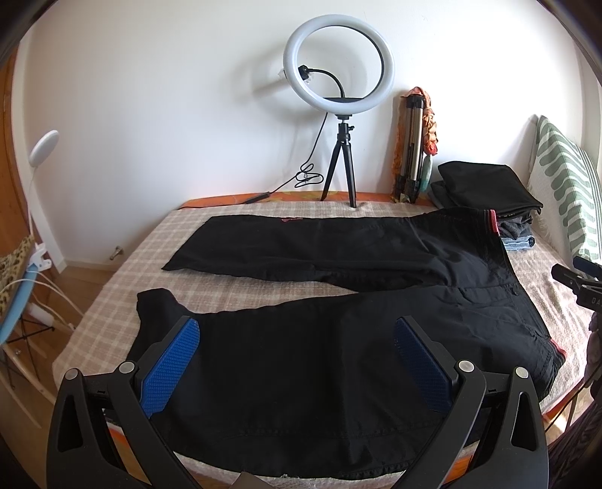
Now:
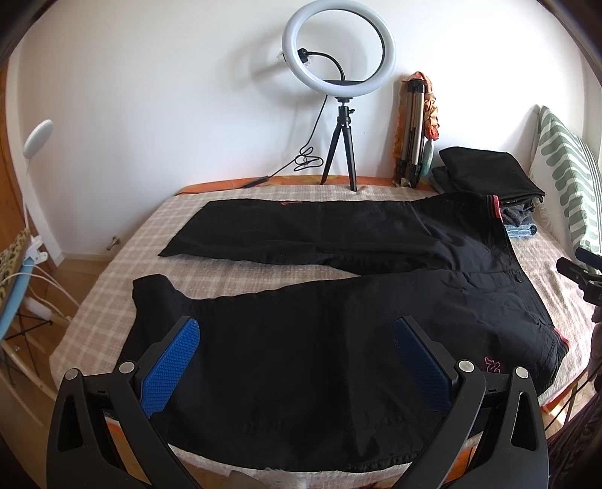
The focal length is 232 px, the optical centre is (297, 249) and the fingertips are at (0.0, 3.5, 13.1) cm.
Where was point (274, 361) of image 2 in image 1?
[272, 372]
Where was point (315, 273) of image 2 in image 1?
[313, 290]
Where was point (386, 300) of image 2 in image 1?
[381, 316]
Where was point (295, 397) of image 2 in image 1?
[292, 405]
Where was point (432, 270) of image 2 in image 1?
[427, 287]
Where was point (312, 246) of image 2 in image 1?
[310, 264]
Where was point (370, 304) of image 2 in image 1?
[365, 320]
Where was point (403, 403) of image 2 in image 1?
[395, 415]
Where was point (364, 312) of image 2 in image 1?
[359, 327]
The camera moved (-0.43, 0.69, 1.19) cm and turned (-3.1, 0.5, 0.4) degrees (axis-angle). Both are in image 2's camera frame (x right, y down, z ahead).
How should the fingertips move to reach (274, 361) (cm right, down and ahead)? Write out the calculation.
Same point in image 1: (272, 372)
Lens distortion: too large to triangulate
Estimated depth ≈ 21.1 cm
Right of the camera ≈ -2.3 cm
Down from the camera ≈ 11.2 cm
Offset = (right, down, depth) - fingertips = (-2.3, 11.2, 21.1) - (0.0, 3.5, 13.1) = (-2.3, 7.7, 8.0) cm
Between the fingers? no
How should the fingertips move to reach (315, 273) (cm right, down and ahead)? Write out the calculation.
Same point in image 1: (313, 290)
Lens distortion: small
Corrected for the turn = (313, 290) rotated by (3.1, -0.5, -0.4) degrees = (311, 277)
Parallax in x = 311 - 315 = -4 px, too small to triangulate
Estimated depth ≈ 31.8 cm
Right of the camera = (x - centre x) * depth / focal length = (315 - 297) * 31.8 / 232 = 2.5 cm
Down from the camera = (y - centre y) * depth / focal length = (273 - 249) * 31.8 / 232 = 3.3 cm
Offset = (right, down, depth) - fingertips = (2.5, 3.3, 31.8) - (0.0, 3.5, 13.1) = (2.5, -0.2, 18.7) cm
Between the fingers? no
